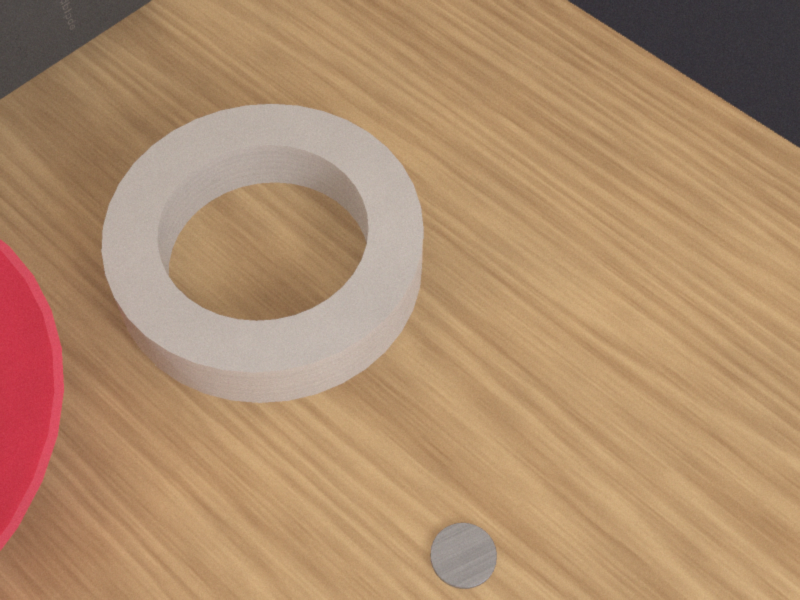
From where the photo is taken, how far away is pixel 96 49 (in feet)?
1.611

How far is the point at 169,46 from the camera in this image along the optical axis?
49.2 centimetres

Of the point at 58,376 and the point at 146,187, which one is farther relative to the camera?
the point at 146,187

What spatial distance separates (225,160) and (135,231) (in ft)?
0.151

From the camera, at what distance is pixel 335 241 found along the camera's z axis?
443 millimetres

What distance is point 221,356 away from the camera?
39.1 centimetres

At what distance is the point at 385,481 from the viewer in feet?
1.293

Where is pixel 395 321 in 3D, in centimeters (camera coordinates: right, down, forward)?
(-0.2, 0.8, 41.0)

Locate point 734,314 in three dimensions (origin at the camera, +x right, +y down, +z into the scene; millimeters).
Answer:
(124, 5, 428)

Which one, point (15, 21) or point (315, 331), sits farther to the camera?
point (15, 21)

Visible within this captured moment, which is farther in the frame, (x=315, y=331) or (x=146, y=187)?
(x=146, y=187)

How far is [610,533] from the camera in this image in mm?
385

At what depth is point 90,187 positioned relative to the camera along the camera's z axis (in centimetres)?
45.5

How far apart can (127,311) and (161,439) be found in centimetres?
4.6

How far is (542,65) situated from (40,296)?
0.756ft

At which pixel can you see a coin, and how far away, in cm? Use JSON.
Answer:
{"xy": [463, 555], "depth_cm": 37.9}

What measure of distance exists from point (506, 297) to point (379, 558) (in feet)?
0.361

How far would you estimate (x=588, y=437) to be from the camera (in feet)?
1.321
